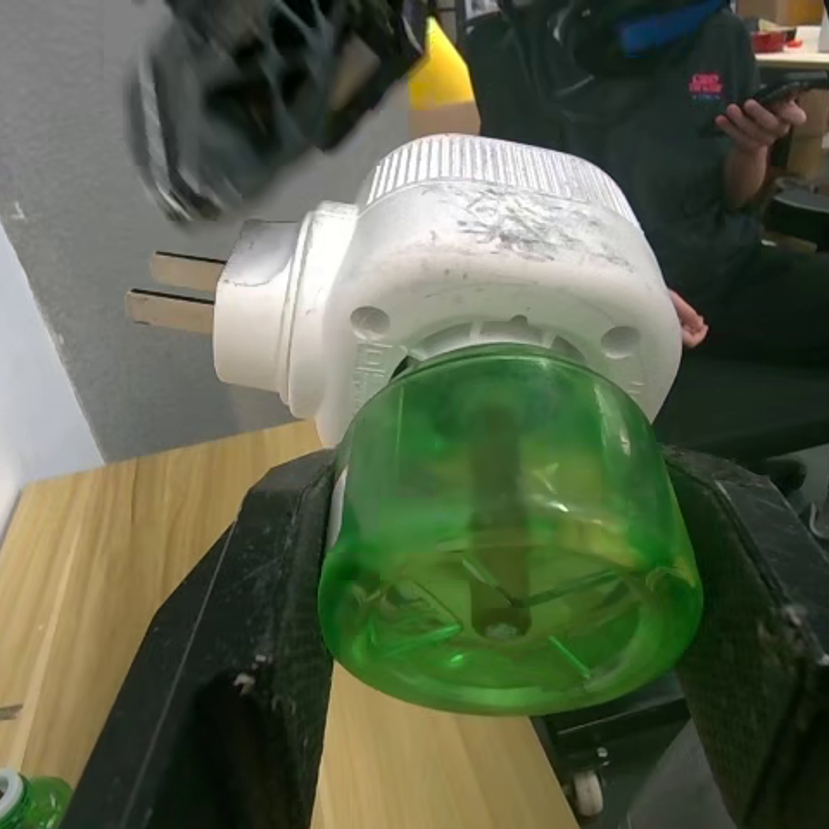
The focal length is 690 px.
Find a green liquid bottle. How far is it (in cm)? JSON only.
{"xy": [510, 574], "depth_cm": 6.7}
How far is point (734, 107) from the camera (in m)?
0.861
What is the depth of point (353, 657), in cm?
7.5
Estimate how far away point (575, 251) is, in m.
0.087
